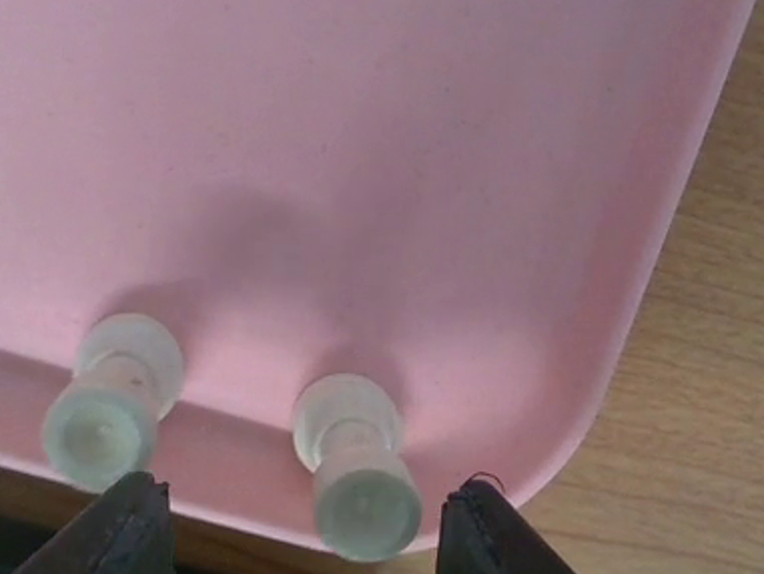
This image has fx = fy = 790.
how far ahead of the gripper tips is the pink tray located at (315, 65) along its axis
Reply in plain English. Answer: In the gripper's forward direction, the gap from the tips to the pink tray measures 1.8 inches.
